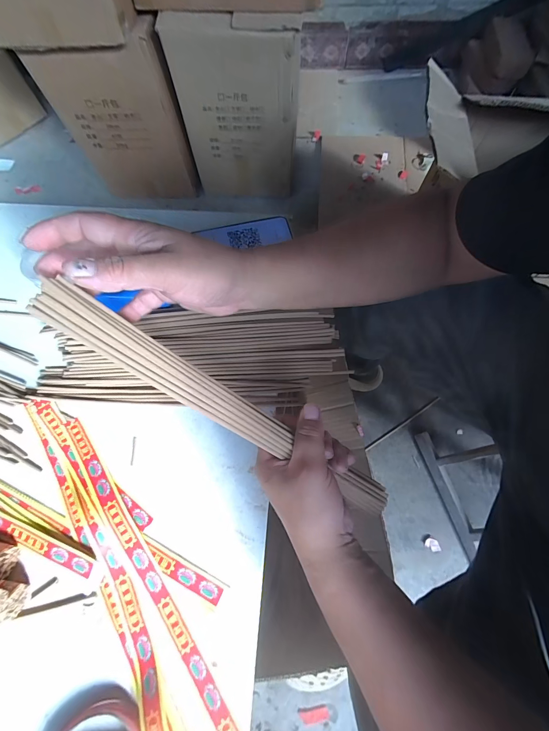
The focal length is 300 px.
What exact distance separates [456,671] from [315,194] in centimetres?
115.8

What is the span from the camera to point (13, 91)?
1.090 m

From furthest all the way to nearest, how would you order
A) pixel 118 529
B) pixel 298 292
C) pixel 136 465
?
pixel 136 465
pixel 118 529
pixel 298 292

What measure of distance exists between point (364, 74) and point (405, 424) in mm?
1307

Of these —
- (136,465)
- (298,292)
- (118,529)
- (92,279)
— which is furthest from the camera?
(136,465)

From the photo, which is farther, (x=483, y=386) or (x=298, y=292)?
(x=483, y=386)

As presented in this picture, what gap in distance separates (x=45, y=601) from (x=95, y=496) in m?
0.112

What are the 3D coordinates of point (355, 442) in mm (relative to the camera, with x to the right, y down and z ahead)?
(140, 133, 525)

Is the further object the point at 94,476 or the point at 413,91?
the point at 413,91

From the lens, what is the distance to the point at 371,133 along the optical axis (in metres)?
1.105

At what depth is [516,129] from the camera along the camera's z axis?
24.69 inches

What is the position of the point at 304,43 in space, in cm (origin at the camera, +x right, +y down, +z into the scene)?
(11.2, -119.4, 112.3)

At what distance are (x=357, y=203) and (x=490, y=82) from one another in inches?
27.09

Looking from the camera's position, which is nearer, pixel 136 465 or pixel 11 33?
pixel 136 465

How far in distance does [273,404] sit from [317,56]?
57.34 inches

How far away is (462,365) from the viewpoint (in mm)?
407

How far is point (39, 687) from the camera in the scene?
11.77 inches

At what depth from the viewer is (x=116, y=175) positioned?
0.962 m

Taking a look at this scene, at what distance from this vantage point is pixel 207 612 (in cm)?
31.6

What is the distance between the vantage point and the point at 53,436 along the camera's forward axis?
0.380 meters

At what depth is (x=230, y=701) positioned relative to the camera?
0.961 feet

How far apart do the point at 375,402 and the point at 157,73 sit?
3.224 ft

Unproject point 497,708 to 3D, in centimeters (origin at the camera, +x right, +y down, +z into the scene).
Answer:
(15.7, 24.2, 21.4)
